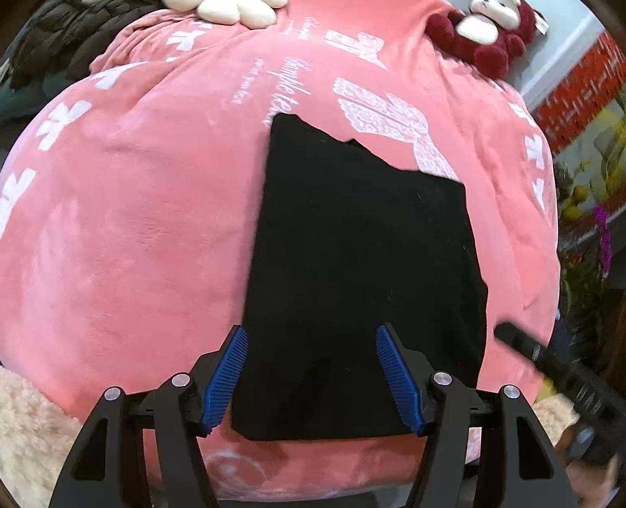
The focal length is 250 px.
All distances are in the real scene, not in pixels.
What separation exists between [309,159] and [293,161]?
0.057 ft

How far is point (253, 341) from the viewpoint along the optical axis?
15.8cm

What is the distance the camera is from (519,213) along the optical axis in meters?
0.49

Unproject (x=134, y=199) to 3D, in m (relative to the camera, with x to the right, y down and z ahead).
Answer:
(-0.150, -0.048, 0.173)

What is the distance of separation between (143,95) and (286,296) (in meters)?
0.38

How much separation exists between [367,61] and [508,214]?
624 millimetres

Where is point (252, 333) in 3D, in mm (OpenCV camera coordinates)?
(-40, 52, 161)

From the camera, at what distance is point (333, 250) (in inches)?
8.06

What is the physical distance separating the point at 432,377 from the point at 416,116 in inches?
20.62

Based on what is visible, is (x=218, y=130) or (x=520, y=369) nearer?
(x=218, y=130)

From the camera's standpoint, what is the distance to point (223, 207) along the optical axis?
195mm

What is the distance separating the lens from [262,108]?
0.27 metres

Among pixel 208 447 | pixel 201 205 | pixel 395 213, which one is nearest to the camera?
pixel 208 447

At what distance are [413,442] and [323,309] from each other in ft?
0.55

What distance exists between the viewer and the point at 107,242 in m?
0.15

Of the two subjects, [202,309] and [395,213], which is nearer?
[202,309]

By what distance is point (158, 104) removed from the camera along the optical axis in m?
0.24

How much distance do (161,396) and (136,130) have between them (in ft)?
0.92

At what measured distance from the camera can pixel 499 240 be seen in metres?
0.43

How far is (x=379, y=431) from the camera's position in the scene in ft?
0.54

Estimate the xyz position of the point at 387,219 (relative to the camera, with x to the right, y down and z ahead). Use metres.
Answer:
(0.071, -0.033, 0.236)

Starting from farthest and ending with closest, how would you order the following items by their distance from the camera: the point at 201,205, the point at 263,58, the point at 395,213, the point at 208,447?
the point at 263,58
the point at 395,213
the point at 201,205
the point at 208,447

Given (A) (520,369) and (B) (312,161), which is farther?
(A) (520,369)
